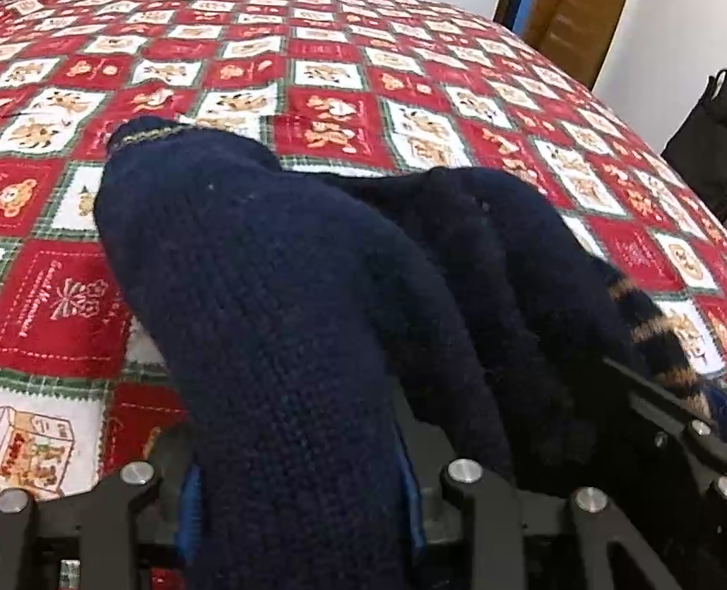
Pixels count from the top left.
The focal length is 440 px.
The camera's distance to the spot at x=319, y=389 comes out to 8.2 cm.
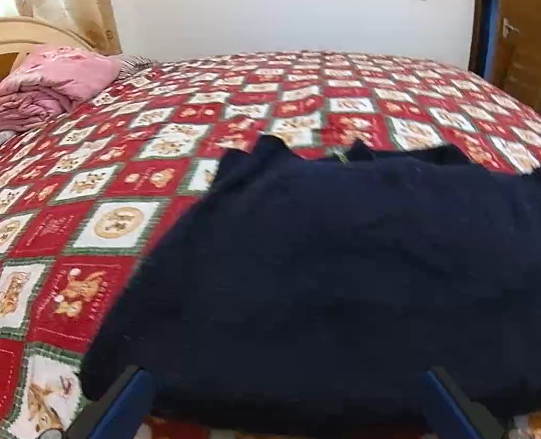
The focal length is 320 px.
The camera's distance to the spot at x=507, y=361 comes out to 13.5 cm.
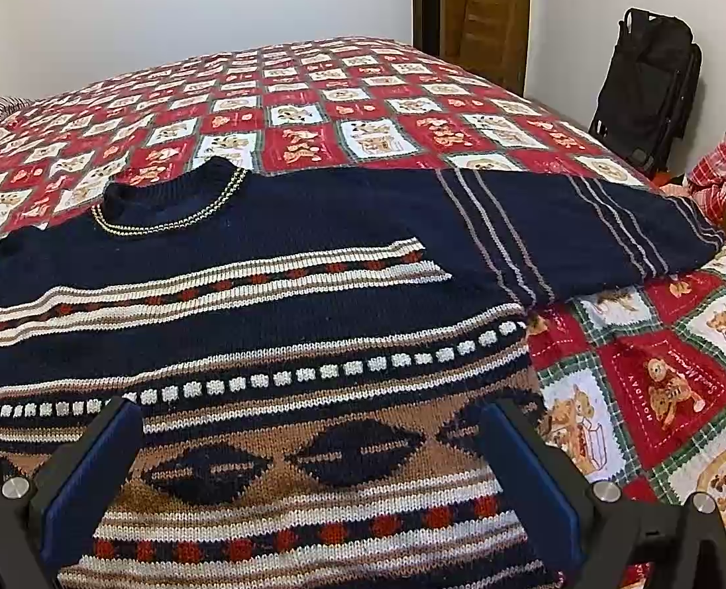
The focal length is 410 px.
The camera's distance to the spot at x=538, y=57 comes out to 233.4 cm.
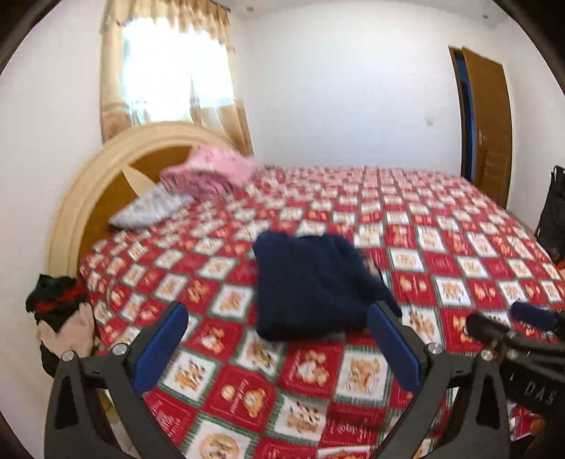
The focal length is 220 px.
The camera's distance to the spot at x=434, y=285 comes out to 35.4 cm.
